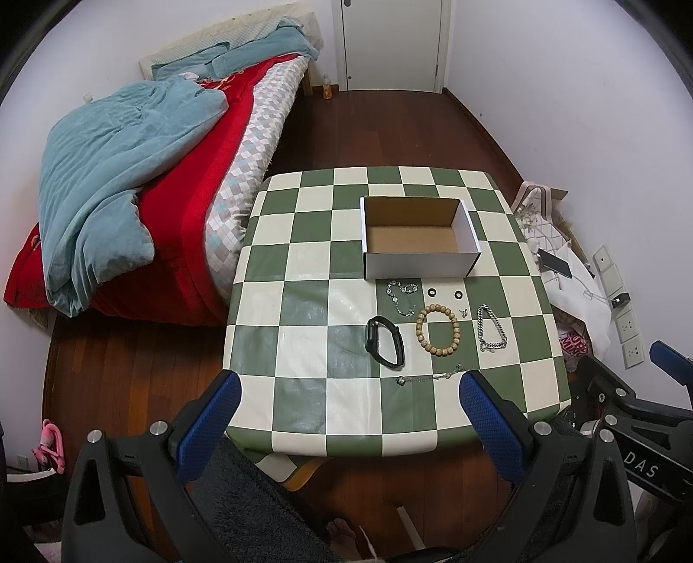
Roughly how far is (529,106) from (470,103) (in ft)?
2.425

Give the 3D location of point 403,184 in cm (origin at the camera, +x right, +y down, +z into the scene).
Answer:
(11.7, -23.1, 52.2)

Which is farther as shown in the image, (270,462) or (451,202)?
(451,202)

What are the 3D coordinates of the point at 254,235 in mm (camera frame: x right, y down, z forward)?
(-178, -110, 472)

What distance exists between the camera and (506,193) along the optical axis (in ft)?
3.678

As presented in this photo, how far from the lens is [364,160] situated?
4.081 ft

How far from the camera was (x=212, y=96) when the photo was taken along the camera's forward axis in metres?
0.630

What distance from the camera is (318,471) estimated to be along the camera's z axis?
0.626 m

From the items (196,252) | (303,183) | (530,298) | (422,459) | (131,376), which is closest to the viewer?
(530,298)

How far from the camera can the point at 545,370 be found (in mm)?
326

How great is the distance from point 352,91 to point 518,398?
241.0 cm

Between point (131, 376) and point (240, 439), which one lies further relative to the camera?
point (131, 376)

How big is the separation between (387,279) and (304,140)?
1346 mm

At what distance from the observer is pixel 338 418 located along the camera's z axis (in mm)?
321

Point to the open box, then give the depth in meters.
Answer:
[418,265], 0.382 meters

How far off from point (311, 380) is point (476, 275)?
0.312 metres

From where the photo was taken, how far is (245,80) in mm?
927

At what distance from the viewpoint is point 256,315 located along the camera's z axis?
0.396m
